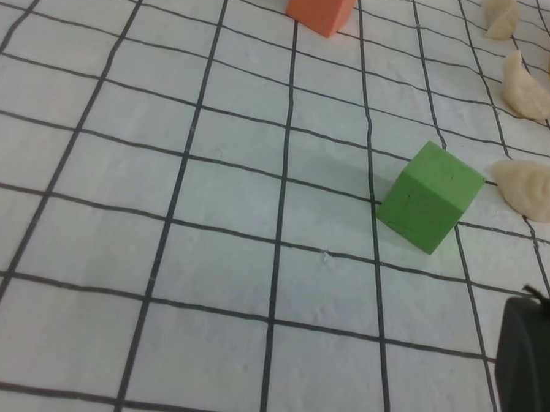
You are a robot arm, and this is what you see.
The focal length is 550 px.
the green cube seen at column 436, row 186 width (real):
3.4 centimetres
the green cube seen at column 436, row 186 to the white dumpling seen at column 543, row 190 dist:
9.3 centimetres
